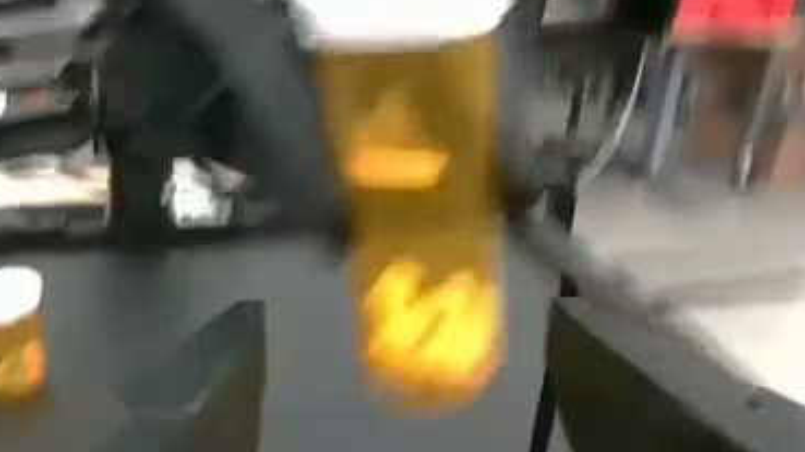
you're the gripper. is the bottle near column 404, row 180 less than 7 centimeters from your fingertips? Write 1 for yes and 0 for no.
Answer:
1
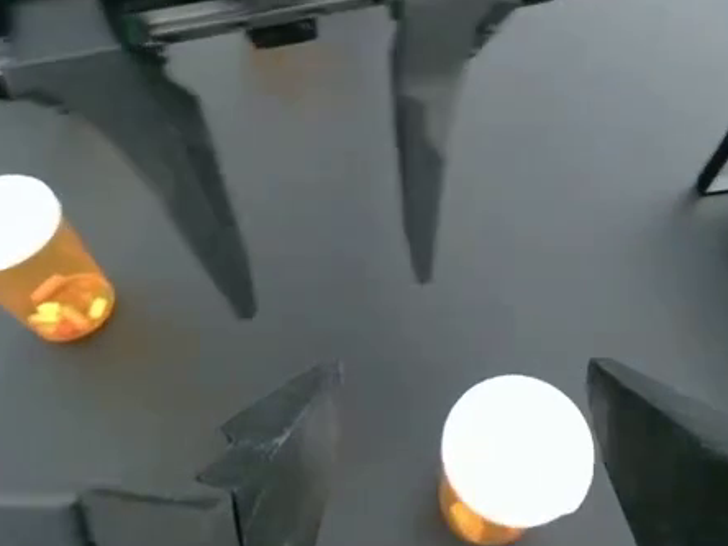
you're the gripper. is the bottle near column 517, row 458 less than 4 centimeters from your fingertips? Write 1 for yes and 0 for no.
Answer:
0
